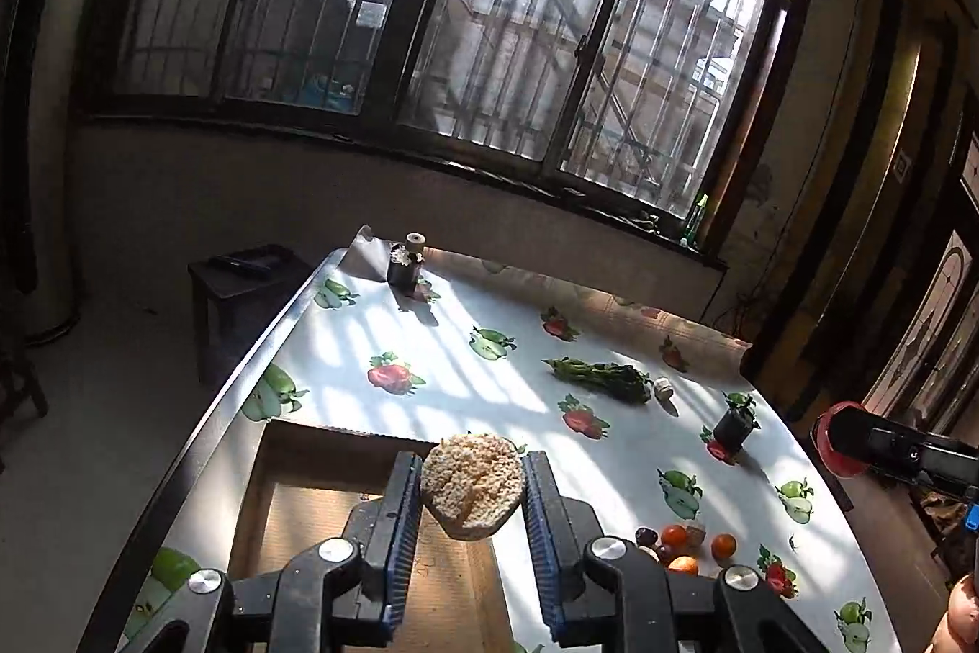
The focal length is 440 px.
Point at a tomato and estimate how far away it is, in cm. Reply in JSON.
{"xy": [724, 544], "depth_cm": 43.2}
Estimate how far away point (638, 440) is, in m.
0.601
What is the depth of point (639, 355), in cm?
83.3
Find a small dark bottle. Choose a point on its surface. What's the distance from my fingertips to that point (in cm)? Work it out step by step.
Where the fingertips would meet: at (471, 464), depth ≈ 13.1 cm
Small dark bottle: at (404, 265), depth ≈ 74.6 cm
Forward = object depth − fingertip depth = 74.6 − 13.1 = 61.5 cm
Right of the fingertips ≈ -11.7 cm
Down from the fingertips ≈ -17.8 cm
Distance = √(forward² + right² + down²) = √(61.5² + (-11.7)² + (-17.8)²) = 65.1 cm
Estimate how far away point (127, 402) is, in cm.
120.0
